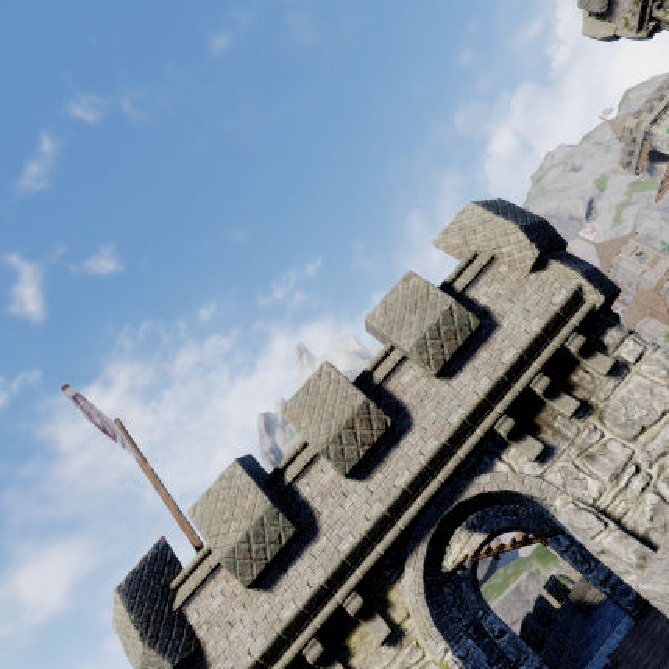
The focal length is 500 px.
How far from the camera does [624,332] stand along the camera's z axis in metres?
9.22

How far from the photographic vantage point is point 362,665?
27.7 ft

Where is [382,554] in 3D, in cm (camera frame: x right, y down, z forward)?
(83, 376, 869)

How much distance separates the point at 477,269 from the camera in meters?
10.1

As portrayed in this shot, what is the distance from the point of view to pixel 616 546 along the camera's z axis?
7779 millimetres

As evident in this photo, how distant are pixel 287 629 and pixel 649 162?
3576 inches

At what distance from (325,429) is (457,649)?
4.14 metres

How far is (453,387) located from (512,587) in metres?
79.8

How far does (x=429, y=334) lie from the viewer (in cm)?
943

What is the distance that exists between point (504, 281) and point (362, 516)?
206 inches

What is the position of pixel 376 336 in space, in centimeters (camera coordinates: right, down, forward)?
(90, 2, 1069)

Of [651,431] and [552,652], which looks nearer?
[651,431]

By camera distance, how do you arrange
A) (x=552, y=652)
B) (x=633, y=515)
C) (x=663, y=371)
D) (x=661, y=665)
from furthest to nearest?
(x=552, y=652) → (x=661, y=665) → (x=663, y=371) → (x=633, y=515)

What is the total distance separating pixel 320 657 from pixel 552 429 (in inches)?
217

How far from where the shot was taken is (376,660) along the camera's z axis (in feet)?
27.6

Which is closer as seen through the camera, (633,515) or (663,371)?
(633,515)

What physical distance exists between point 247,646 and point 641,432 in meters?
7.62

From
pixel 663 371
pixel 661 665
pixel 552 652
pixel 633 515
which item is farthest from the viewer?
pixel 552 652

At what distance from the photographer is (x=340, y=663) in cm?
849

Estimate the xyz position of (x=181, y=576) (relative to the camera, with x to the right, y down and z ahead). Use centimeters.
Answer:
(-291, 458, 964)

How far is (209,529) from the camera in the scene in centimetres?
926

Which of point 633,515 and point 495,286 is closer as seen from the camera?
point 633,515

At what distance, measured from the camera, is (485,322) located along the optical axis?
964cm
